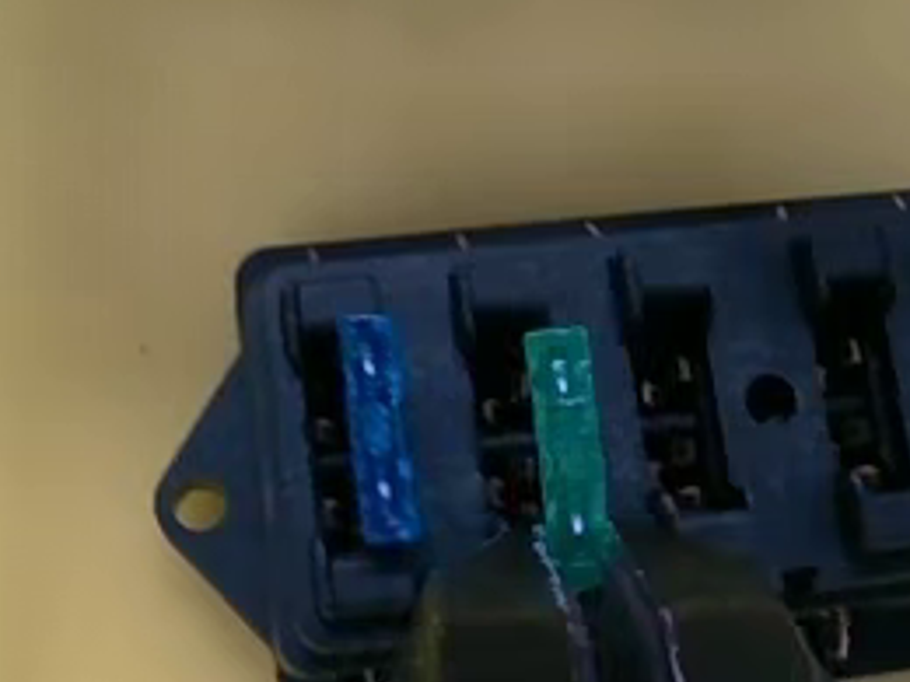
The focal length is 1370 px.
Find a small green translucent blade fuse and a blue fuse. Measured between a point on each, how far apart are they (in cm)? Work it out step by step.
Small green translucent blade fuse: pixel (575, 491), depth ~ 10.5 cm
Blue fuse: pixel (379, 456), depth ~ 11.8 cm
Gap in the image plane ~ 1.6 cm
Depth gap = 11.8 - 10.5 = 1.3 cm
Total distance = sqrt(gap in the image plane**2 + depth gap**2) = sqrt(1.6**2 + 1.3**2) = 2.1 cm
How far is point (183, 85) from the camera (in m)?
0.14
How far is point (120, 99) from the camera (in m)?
0.14
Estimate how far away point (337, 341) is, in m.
0.12
